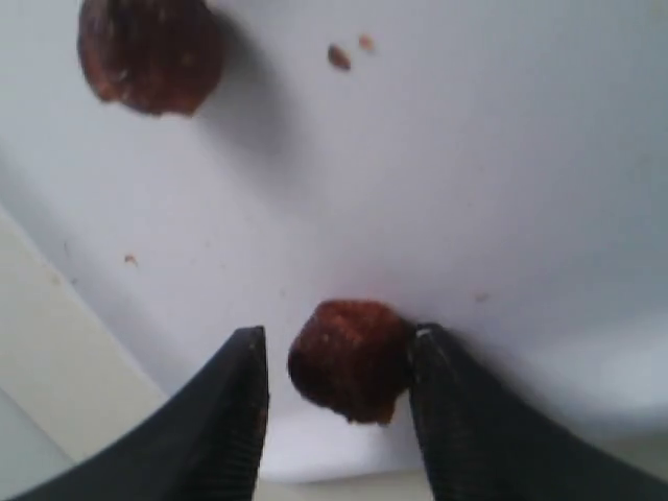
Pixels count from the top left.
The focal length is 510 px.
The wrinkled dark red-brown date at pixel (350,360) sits 4.6 inches from the camera.
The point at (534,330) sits 4.5 inches from the camera.
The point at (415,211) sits 4.4 inches from the camera.
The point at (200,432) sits 2.9 inches from the camera.
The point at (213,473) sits 2.9 inches from the camera.
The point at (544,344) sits 4.6 inches from the camera.
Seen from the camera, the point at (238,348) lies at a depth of 4.1 inches.
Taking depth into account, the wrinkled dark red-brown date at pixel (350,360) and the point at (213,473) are 1.9 inches apart.
